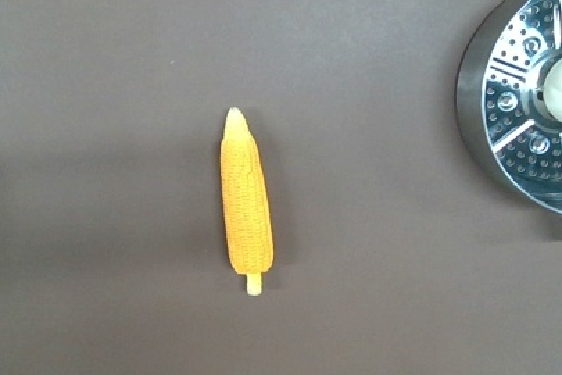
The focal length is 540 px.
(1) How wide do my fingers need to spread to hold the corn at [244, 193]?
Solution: 4.5 cm
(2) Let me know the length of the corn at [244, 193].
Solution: 20.8 cm
